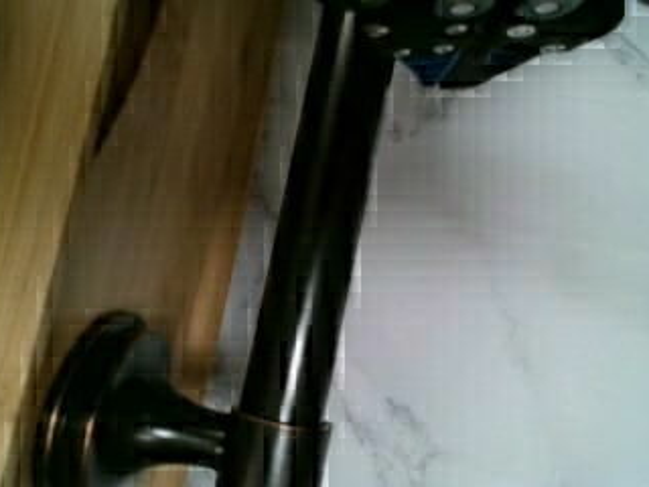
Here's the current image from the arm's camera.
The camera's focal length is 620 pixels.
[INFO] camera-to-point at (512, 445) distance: 9.2 in.
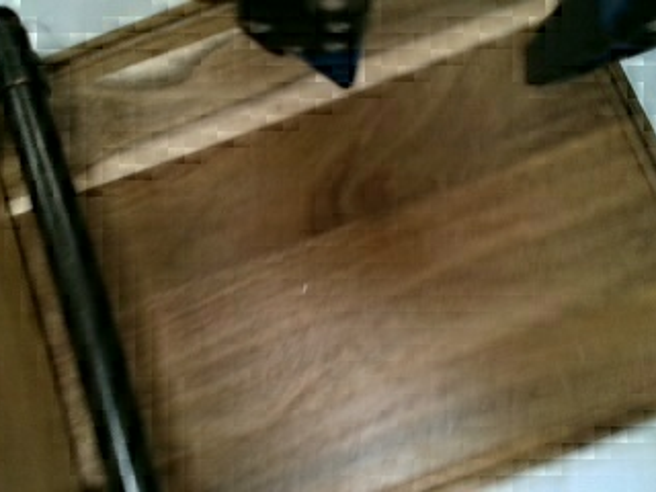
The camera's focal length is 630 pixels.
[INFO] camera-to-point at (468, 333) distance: 13.5 in.
